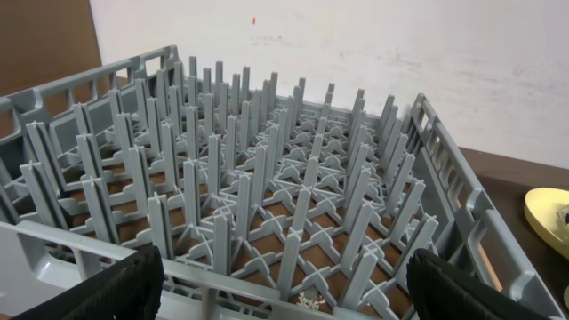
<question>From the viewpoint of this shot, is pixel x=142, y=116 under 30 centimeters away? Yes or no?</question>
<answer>No.</answer>
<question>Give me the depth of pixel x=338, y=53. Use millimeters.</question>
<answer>Approx. 545 millimeters.</answer>
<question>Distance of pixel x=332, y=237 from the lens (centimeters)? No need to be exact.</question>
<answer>Approx. 32 centimeters.</answer>
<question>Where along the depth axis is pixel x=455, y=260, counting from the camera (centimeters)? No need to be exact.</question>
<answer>Approx. 27 centimeters.</answer>
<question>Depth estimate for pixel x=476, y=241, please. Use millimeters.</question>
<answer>Approx. 252 millimeters.</answer>
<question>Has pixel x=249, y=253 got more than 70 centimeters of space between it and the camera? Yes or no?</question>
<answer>No.</answer>
